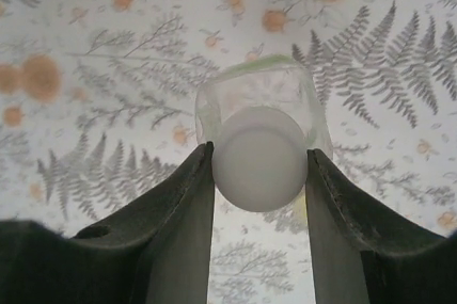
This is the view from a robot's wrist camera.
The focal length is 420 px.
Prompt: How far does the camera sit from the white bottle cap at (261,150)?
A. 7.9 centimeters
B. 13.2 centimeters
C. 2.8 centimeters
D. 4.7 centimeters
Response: B

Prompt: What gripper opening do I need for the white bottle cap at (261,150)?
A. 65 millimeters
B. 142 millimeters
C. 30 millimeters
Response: C

